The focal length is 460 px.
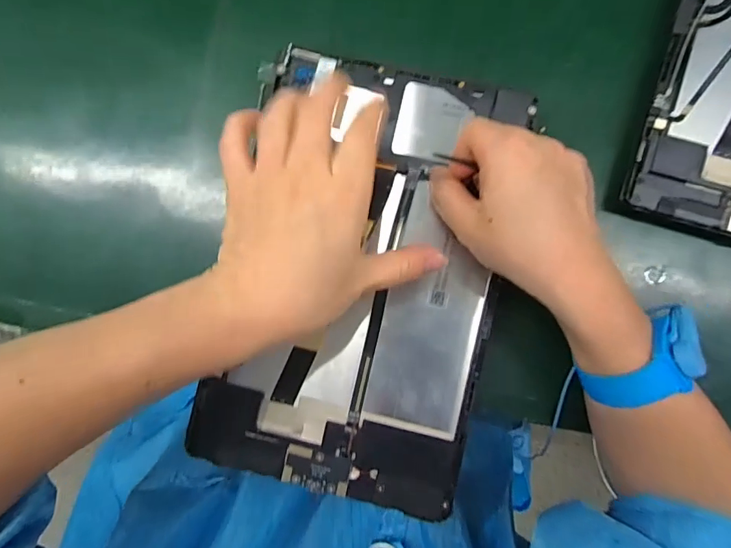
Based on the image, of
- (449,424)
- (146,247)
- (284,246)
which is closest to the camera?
(284,246)

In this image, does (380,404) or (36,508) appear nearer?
(36,508)

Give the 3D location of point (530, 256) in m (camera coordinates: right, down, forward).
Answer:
(0.073, -0.008, 0.203)

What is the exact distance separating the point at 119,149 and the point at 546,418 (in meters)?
0.31

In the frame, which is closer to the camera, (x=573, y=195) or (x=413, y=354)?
(x=573, y=195)

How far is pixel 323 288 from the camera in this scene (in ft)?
0.59

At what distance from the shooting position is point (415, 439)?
25.4cm

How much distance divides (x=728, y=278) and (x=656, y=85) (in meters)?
0.12

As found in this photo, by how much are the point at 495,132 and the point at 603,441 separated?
0.17 meters

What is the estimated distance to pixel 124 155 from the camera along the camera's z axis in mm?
295

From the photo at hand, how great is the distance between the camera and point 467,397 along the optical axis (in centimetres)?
25.4

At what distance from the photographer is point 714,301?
27.2cm

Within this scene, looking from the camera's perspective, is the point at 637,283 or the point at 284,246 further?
the point at 637,283

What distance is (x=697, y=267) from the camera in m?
0.27

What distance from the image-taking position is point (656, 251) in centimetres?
27.5

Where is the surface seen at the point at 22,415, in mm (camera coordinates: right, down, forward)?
(-115, 47, 154)

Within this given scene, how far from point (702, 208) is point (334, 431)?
24.0cm

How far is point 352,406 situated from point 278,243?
117 mm

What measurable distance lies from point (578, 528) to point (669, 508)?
0.04 m

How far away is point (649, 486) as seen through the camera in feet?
0.77

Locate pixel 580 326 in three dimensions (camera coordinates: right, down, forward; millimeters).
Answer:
(97, 24, 209)

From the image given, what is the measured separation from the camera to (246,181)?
195mm

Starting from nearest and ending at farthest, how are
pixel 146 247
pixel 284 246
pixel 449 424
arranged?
pixel 284 246, pixel 449 424, pixel 146 247
